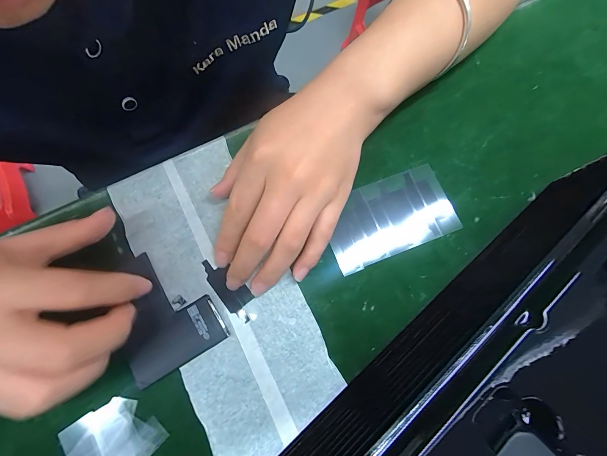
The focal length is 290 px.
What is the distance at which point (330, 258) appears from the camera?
20.5 cm

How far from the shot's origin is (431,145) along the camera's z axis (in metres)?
0.23

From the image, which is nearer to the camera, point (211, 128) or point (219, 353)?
point (219, 353)

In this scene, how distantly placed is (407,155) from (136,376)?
24.1 cm

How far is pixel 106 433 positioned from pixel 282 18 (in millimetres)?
306

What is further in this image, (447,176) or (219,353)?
(447,176)

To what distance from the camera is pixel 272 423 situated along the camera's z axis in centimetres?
17.8

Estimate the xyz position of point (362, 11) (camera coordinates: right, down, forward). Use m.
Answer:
(0.201, -0.740, 0.992)

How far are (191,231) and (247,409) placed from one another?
122mm

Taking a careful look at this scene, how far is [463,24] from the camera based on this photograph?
0.20m

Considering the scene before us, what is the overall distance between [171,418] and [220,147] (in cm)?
18.6

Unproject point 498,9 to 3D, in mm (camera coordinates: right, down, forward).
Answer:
(150, -167, 222)

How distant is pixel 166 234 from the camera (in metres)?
0.21

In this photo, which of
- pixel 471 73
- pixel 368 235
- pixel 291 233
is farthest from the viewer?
pixel 471 73

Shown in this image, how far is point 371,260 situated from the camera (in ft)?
0.67

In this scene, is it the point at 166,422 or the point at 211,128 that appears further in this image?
the point at 211,128

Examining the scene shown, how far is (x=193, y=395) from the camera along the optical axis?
18.1 centimetres

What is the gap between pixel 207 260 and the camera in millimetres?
203

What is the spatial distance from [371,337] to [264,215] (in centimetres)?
10.8

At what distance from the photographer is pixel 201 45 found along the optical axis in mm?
214

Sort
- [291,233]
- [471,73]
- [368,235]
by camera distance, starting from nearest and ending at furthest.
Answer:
1. [291,233]
2. [368,235]
3. [471,73]

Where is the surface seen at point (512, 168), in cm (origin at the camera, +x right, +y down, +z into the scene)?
(16.0, -4.6, 22.2)

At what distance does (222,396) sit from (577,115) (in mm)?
379
